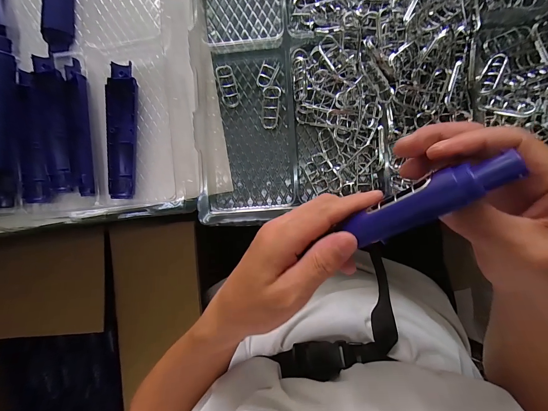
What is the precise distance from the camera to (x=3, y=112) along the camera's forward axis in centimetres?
34.6

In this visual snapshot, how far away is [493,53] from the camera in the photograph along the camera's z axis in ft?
1.051

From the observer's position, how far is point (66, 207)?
366 mm

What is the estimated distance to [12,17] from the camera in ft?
1.244

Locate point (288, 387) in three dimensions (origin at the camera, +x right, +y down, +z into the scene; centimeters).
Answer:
(1.4, 16.9, 25.2)

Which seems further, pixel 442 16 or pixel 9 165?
pixel 9 165

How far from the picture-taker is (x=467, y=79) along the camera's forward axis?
1.001 ft

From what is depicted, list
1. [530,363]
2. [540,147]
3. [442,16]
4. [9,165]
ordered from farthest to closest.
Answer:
1. [9,165]
2. [442,16]
3. [530,363]
4. [540,147]

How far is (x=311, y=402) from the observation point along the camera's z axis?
0.244 m

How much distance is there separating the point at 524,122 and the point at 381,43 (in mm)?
190

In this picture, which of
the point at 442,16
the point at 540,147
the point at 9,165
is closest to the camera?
the point at 540,147

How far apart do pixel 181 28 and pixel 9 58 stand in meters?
0.222

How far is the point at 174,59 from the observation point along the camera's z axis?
0.344 metres

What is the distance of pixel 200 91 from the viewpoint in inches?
13.21

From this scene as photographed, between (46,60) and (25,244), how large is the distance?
0.578 metres

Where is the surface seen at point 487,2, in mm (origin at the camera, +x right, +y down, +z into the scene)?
(254, -241, 322)

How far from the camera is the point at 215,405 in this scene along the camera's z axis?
10.44 inches

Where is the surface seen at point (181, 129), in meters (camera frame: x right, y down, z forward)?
(-0.118, -0.097, 0.345)

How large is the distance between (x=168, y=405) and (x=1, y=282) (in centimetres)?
63.7

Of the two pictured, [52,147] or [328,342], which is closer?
[328,342]

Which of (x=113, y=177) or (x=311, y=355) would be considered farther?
(x=113, y=177)

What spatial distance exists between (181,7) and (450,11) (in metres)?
0.322
